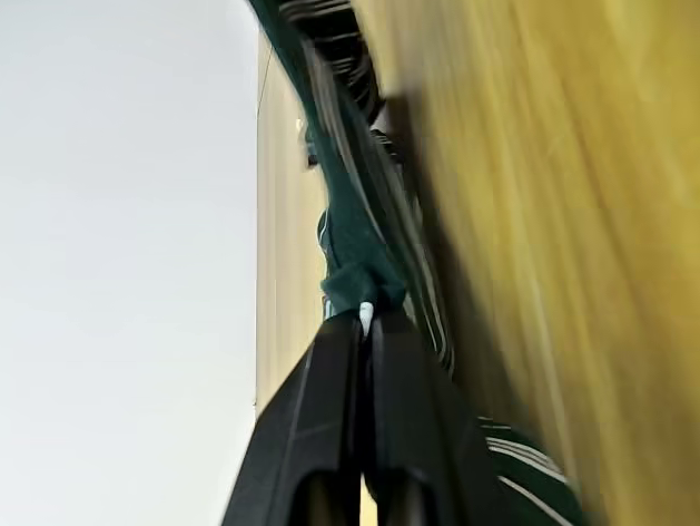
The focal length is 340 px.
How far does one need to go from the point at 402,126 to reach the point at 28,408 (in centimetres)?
72.8

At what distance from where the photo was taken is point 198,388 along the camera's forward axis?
0.66m

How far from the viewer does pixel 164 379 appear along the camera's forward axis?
63.3 centimetres

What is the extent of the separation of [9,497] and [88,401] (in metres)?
0.18

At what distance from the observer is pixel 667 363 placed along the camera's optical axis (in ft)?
0.24

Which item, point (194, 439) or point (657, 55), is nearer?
point (657, 55)

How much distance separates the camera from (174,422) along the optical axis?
621mm

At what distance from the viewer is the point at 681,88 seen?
77 millimetres

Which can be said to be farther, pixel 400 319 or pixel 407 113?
pixel 407 113

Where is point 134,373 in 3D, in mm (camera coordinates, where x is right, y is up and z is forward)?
(-395, -203, 613)

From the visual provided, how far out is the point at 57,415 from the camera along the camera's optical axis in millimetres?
549

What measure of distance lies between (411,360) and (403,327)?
11 mm

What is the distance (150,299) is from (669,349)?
74.7cm

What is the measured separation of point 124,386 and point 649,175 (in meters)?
0.75

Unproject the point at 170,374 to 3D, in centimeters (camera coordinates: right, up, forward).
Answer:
(-34.3, -21.5, 64.0)

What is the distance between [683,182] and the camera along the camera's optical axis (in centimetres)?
7.6

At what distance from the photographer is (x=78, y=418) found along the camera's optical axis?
0.56 m

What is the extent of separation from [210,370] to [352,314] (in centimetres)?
69.0

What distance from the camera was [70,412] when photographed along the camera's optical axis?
21.91 inches

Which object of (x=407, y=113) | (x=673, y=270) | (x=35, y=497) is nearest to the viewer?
(x=673, y=270)

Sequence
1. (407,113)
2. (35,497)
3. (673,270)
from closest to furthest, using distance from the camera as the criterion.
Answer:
1. (673,270)
2. (407,113)
3. (35,497)

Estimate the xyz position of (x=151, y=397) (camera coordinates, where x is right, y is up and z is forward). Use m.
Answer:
(-0.366, -0.248, 0.616)

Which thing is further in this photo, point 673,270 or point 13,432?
point 13,432
